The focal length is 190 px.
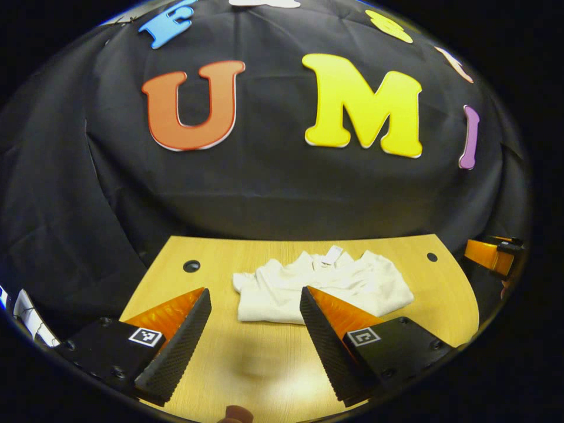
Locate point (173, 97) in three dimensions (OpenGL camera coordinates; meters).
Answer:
(-0.269, 0.344, -0.343)

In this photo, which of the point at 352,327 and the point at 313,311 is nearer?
the point at 352,327

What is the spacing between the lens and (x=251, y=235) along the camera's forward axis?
0.572m

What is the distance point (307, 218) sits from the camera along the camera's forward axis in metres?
0.538

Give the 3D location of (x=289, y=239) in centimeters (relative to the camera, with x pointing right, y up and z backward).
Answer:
(2.6, -9.9, -58.5)

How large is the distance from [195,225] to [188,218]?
0.124 ft

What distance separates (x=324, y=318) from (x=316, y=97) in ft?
1.494

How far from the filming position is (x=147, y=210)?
521 mm

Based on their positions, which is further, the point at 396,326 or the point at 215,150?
the point at 215,150

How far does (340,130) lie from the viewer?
1.285 feet

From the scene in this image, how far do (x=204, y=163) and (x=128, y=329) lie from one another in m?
0.458

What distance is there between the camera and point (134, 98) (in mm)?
323

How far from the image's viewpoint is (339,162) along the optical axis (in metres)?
0.438

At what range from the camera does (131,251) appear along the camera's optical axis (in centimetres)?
68.8

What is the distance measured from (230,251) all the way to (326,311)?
49.4 centimetres

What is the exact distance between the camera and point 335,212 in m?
0.525

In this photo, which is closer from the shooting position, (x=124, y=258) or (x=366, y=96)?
(x=366, y=96)

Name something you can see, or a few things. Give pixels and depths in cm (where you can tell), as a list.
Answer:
- desk (261,358): 28.8 cm
- white garment (322,288)
